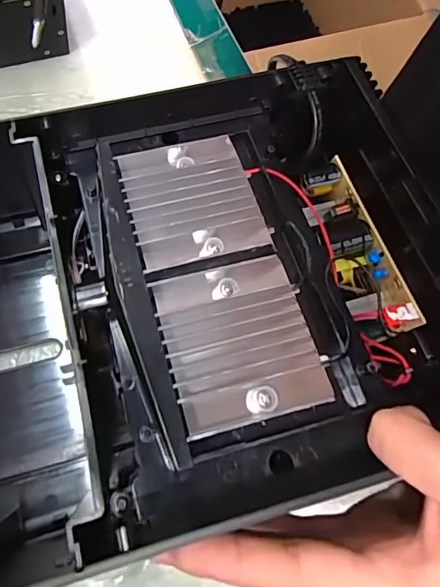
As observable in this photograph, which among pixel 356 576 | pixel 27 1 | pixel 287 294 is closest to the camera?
pixel 356 576

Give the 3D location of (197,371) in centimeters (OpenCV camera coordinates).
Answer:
(-1.3, 3.3, 24.8)

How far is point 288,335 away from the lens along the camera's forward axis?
0.841ft

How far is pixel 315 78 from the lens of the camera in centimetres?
26.1

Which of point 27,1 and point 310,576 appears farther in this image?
point 27,1

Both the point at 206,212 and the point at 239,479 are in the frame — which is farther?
the point at 206,212

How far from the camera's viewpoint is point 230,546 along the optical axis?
0.202 metres

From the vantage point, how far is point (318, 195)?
0.999 feet

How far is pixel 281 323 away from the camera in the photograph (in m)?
0.258

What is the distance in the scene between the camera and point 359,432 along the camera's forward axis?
0.822 feet

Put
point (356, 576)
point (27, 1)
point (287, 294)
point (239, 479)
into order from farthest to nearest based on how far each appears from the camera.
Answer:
1. point (27, 1)
2. point (287, 294)
3. point (239, 479)
4. point (356, 576)

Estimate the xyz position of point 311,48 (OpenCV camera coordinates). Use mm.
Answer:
(172, -453, 828)

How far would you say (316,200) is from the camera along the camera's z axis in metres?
0.304

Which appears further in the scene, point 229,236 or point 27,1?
point 27,1

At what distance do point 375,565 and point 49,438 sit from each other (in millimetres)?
184

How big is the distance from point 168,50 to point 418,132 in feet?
0.781

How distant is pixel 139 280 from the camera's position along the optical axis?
0.223m

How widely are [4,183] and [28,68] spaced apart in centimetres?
14.5

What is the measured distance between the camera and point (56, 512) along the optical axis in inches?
11.52

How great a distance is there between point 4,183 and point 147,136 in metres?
0.115

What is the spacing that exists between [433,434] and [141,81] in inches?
13.28

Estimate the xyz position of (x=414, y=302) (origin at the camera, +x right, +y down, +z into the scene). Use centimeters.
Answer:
(9.5, -0.1, 27.2)

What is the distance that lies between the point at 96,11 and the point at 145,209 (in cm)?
28.2
